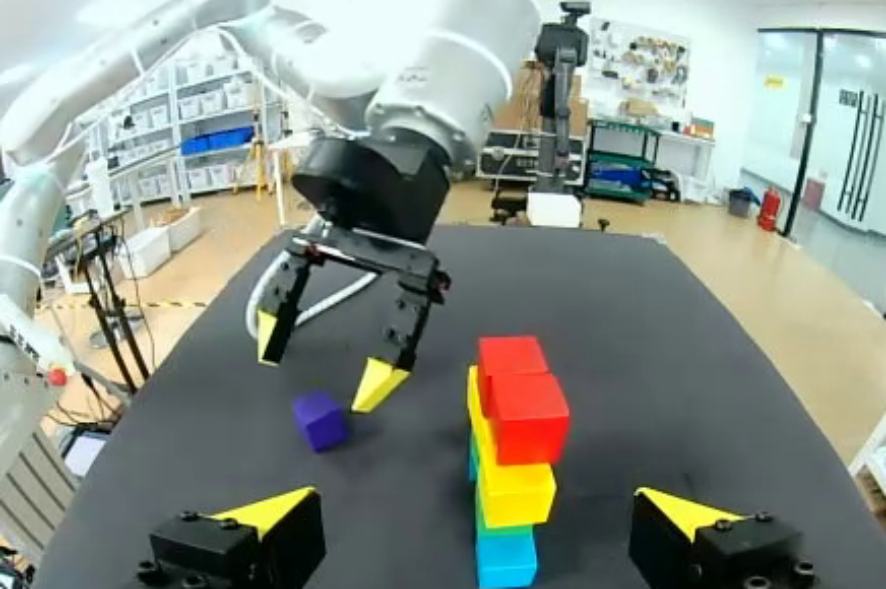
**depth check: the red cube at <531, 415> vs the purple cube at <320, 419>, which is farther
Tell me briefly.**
Probably the purple cube.

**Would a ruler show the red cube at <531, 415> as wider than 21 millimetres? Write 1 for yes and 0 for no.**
1

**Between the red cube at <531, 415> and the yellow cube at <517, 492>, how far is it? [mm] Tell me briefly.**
36 millimetres or so.

